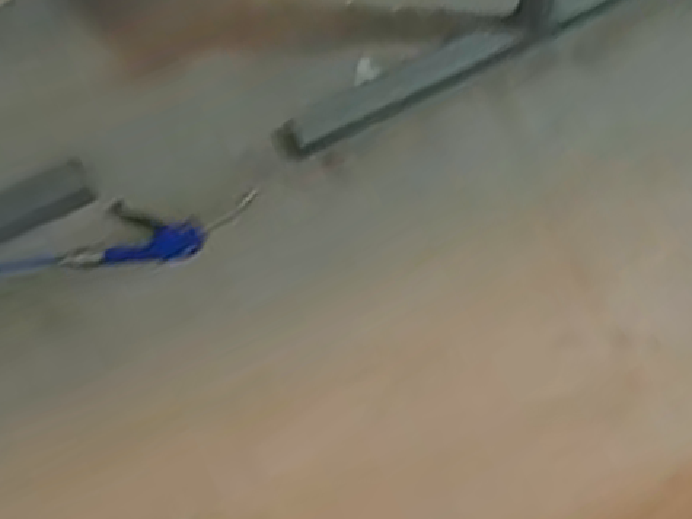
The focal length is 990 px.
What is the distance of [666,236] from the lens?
4.534ft

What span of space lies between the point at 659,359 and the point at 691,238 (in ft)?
0.58

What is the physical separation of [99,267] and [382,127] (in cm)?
46.3

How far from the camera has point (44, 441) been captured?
1418mm

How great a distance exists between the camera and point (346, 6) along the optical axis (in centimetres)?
148.5

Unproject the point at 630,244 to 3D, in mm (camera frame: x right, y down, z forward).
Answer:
(405, -22, 1388)

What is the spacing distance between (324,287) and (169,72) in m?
0.40

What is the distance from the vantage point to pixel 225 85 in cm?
148.7

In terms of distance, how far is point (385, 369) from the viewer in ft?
4.61

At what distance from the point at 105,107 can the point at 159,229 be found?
7.67 inches

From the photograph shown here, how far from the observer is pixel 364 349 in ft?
4.62

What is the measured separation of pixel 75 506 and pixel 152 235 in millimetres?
396

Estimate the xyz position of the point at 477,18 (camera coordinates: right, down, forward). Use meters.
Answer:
(0.197, -0.363, 1.474)

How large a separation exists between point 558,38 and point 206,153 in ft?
1.78

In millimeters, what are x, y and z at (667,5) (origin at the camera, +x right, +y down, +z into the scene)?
(471, -372, 1416)

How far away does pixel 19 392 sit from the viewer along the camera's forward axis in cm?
143.9

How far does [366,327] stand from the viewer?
140.9 centimetres

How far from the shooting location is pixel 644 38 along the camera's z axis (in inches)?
56.05
